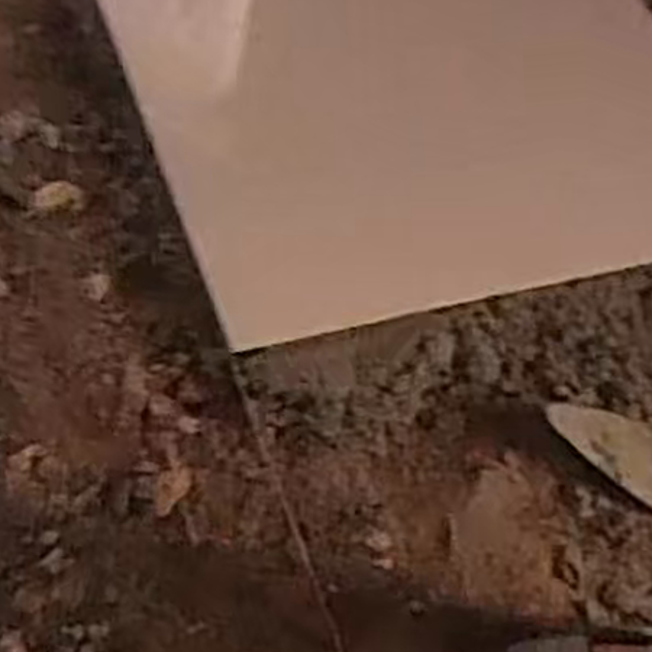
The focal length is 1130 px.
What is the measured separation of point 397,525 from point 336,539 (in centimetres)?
5.5

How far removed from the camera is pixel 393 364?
1.039 m

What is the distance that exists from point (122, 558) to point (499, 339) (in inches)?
15.67

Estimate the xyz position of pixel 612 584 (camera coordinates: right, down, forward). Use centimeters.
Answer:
(23.9, 21.9, 97.1)

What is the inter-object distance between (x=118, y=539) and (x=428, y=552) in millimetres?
264

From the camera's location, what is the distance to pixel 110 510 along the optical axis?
3.085ft

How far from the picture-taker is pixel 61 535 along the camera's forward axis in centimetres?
92.1

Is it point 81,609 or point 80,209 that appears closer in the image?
point 81,609

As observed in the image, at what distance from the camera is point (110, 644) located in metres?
0.880

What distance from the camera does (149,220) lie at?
1119mm

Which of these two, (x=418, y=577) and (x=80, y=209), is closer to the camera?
(x=418, y=577)

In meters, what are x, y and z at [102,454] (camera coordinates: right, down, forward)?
(-0.197, 0.113, 0.974)

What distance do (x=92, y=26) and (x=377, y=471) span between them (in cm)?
62.5

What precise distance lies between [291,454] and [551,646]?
266 mm

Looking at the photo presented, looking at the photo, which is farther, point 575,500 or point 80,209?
point 80,209

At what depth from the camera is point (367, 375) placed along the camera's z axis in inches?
40.67

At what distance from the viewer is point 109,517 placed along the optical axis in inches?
36.88

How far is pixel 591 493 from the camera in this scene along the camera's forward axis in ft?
3.320

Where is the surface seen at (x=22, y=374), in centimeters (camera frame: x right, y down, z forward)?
(-28.2, 4.5, 102.6)

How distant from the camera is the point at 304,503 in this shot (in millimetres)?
968

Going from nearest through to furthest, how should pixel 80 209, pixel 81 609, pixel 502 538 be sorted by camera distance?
pixel 81 609 → pixel 502 538 → pixel 80 209

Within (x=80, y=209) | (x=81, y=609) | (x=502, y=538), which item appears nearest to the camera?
(x=81, y=609)

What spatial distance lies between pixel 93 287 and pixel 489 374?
38.5 centimetres
